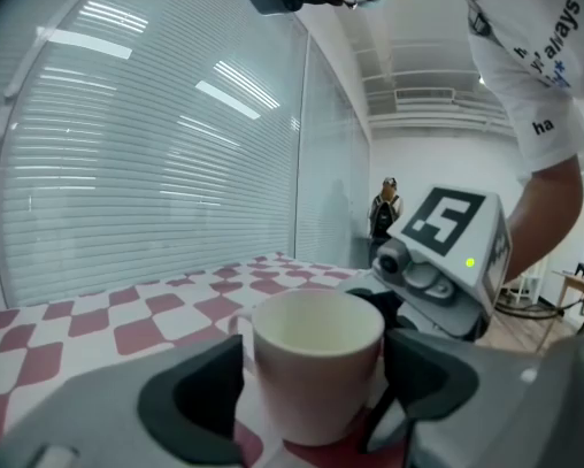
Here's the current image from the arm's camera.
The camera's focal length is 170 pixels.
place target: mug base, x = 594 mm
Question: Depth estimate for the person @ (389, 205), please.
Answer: I'd estimate 8ft.

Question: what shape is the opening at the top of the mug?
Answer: round

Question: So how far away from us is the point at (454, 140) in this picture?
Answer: Looks like 8ft.

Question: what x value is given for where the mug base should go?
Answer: 594 mm

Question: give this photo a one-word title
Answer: grasping

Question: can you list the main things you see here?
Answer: cup, grippers, checkered tablecloth, blinds, people

